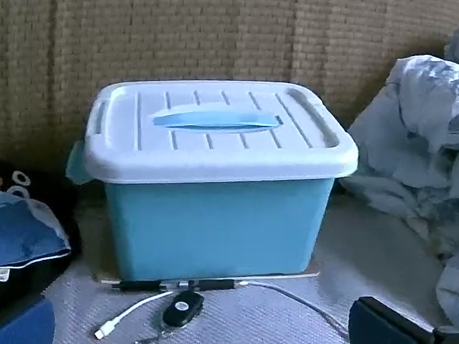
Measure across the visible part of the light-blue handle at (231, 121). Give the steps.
Physical span ~ 13.2 cm
Endpoints: (153, 121), (279, 121)
Apparent span = 279 - 153 = 126 px
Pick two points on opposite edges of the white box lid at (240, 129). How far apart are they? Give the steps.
Physical span ~ 26.1 cm
Endpoints: (86, 133), (343, 128)
Apparent span = sqrt((343 - 86)**2 + (133 - 128)**2) = 257 px
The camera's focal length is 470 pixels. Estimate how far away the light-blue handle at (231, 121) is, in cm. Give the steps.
Distance = focal length * physical span / apparent span = 470 * 13.2 / 126 = 49.2 cm
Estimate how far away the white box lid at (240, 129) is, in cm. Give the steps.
Distance = focal length * physical span / apparent span = 470 * 26.1 / 257 = 47.7 cm
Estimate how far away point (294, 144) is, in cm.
43.9
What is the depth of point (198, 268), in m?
0.49
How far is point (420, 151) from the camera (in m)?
0.55
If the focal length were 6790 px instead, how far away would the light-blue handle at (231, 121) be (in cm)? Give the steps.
Distance = focal length * physical span / apparent span = 6790 * 13.2 / 126 = 711.3 cm
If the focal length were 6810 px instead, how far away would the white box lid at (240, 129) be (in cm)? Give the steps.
Distance = focal length * physical span / apparent span = 6810 * 26.1 / 257 = 691.6 cm
